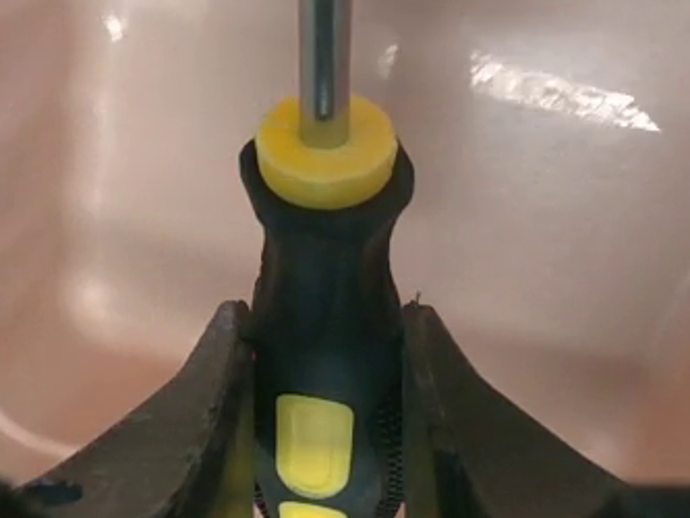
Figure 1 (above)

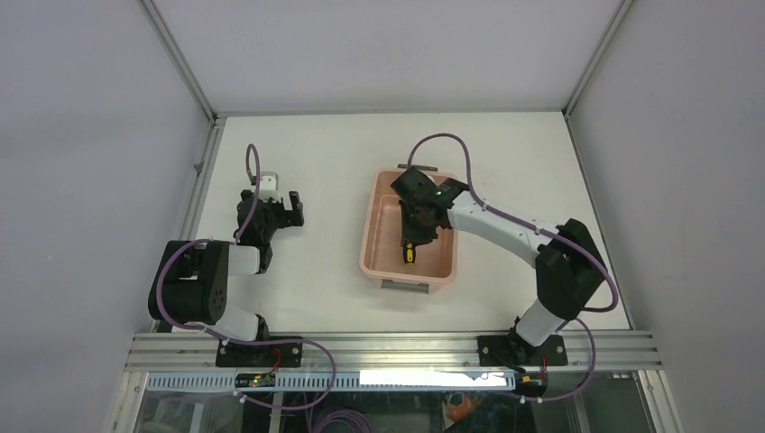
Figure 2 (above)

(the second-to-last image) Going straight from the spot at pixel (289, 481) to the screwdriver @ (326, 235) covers 2 inches.
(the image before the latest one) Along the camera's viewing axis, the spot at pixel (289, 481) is 5 inches out.
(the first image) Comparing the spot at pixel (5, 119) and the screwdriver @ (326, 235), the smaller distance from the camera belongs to the screwdriver @ (326, 235).
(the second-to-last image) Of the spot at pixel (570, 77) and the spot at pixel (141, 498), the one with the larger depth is the spot at pixel (570, 77).
